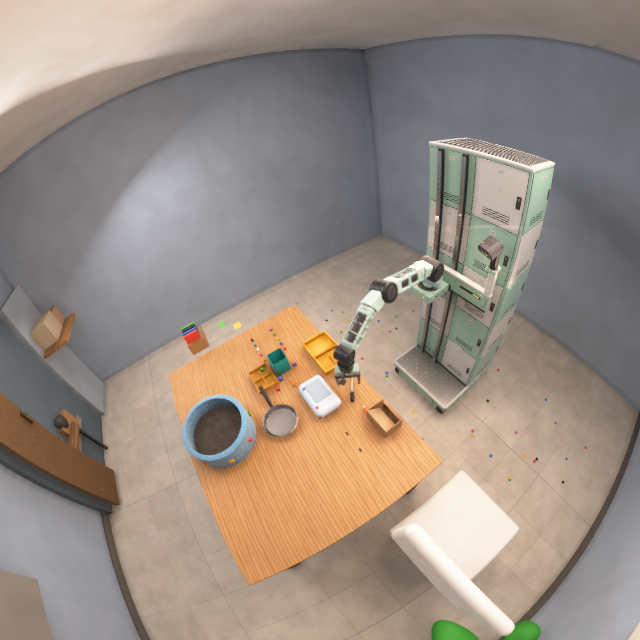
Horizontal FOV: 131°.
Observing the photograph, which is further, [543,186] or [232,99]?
[232,99]

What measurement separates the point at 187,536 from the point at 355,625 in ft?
4.290

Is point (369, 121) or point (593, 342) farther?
point (369, 121)

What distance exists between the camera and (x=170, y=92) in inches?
61.85

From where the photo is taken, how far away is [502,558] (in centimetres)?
102.7

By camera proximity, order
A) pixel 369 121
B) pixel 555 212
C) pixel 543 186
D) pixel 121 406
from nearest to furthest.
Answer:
pixel 543 186
pixel 555 212
pixel 121 406
pixel 369 121

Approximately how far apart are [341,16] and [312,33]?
0.480 meters

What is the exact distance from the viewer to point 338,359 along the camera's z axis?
117.5 centimetres

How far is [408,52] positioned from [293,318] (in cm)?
281.6

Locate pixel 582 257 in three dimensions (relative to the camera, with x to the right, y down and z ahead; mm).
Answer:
(2139, -509, 1516)

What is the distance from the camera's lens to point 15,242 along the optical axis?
4.476ft

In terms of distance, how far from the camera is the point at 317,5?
81.6cm

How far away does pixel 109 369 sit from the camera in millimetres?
2628

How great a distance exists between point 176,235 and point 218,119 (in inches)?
46.52

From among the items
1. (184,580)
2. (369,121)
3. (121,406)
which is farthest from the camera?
(369,121)

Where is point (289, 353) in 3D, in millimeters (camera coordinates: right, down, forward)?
(-179, 197, 1624)

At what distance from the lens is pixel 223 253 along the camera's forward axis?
2775 mm

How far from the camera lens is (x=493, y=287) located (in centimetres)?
120.8

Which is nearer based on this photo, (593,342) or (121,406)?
(593,342)

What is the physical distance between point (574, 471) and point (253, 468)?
226.4 centimetres

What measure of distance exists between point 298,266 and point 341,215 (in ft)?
2.766

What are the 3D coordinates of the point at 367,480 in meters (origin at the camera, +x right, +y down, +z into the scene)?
(0.203, 0.685, 1.044)

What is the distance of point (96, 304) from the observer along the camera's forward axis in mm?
2206
